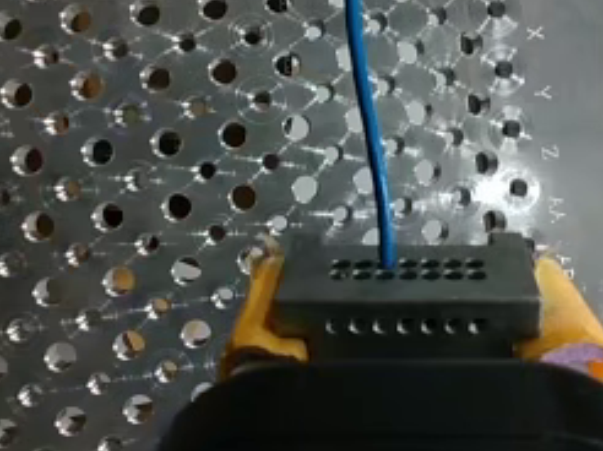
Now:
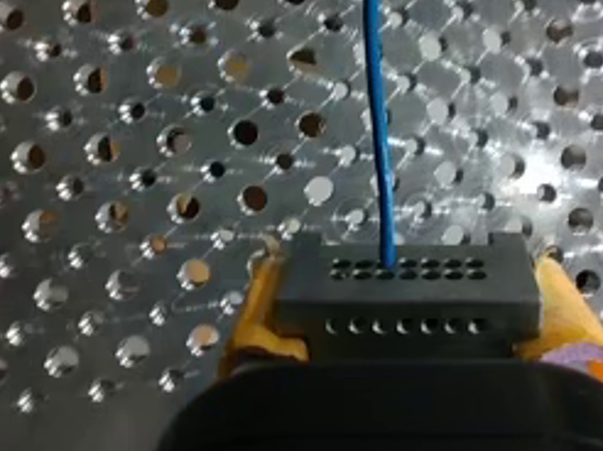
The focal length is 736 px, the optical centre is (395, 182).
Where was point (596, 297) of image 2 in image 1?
hidden
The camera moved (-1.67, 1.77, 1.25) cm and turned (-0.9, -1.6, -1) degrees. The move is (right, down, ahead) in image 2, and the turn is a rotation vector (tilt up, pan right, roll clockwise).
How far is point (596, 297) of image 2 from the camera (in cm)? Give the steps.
Match in image 1: hidden, so can't triangulate
Estimated depth ≈ 23.5 cm
